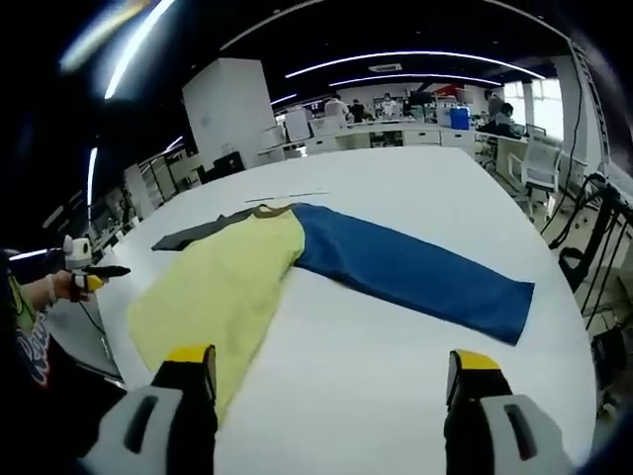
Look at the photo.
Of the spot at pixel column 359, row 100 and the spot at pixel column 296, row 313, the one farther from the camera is the spot at pixel column 359, row 100.
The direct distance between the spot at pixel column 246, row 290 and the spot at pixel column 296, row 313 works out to 8.6 cm.
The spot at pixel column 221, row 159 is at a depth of 240.6 cm.
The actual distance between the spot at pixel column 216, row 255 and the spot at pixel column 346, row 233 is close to 24.4 cm.
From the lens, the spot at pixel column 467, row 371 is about 6.7 cm away.
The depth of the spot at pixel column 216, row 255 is 35.2 cm.
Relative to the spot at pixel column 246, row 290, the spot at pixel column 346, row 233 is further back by 5.9 cm.
